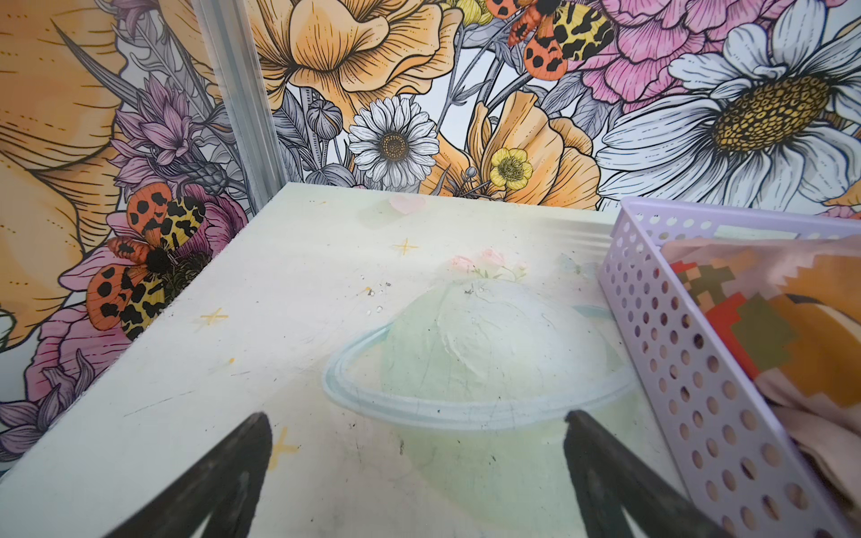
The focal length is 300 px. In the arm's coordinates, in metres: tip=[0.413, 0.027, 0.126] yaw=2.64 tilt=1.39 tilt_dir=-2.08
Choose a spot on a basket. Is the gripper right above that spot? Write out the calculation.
Basket: at (751, 483)
Where the gripper would land: below the image
Error right in the image ~ 0.156 m
Error up in the image ~ 0.007 m
Image right, in the arm's axes = (cos(yaw), sin(yaw)) = (cos(2.64), sin(2.64)) = (-0.877, 0.481)
Image up, in the arm's axes = (-sin(yaw), cos(yaw)) = (-0.481, -0.877)
Move = error right * image right + error up * image up = 0.156 * (-0.877, 0.481) + 0.007 * (-0.481, -0.877) = (-0.140, 0.069) m
Goal = tip + move = (0.413, 0.027) + (-0.140, 0.069) = (0.273, 0.096) m
Distance to move = sqrt((-0.140)**2 + 0.069**2) = 0.156 m
Lined up (within 0.02 m)? 0.156 >= 0.02, so no
